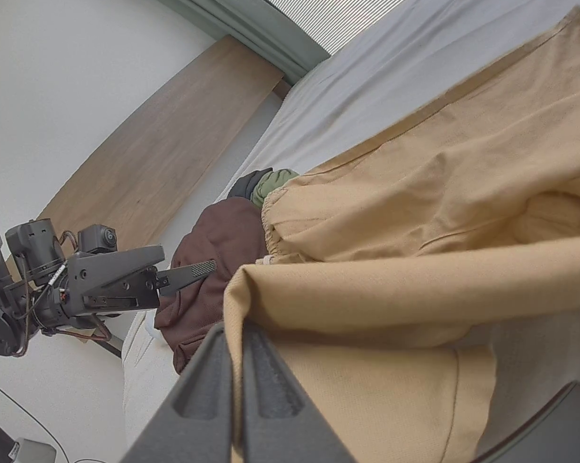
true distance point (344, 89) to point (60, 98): 1048 mm
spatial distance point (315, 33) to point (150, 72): 831 mm
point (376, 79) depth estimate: 428 mm
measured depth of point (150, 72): 833 mm
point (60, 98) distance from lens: 598 mm
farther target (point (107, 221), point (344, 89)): point (107, 221)
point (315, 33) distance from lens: 995 mm
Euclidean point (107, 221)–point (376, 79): 876 mm
